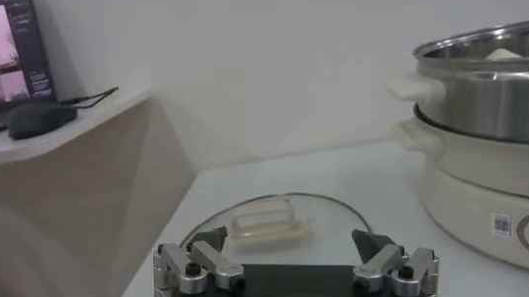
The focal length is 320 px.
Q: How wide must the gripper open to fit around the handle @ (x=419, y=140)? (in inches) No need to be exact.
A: It measures about 1 in.
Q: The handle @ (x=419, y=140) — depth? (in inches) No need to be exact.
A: Around 15 in.
